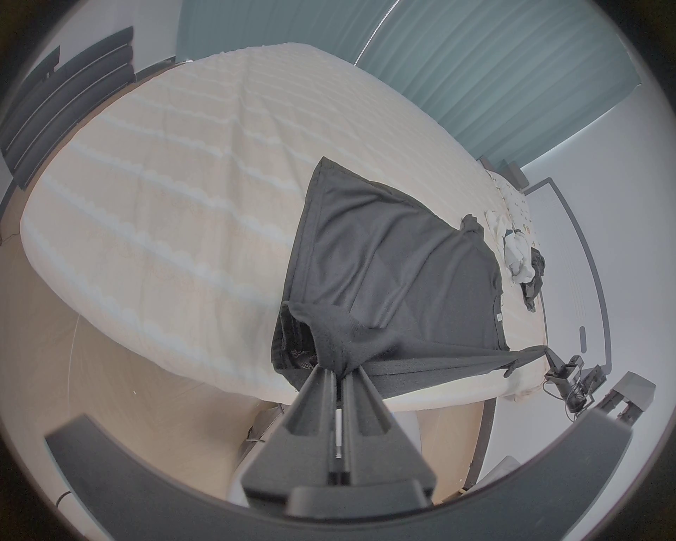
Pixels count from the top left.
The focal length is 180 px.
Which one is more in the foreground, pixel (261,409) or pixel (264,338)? pixel (264,338)
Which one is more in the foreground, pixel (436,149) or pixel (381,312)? pixel (381,312)
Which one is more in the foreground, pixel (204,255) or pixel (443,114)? pixel (204,255)
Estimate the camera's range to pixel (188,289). 14.5 centimetres
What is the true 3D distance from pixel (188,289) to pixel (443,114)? 182.6 centimetres
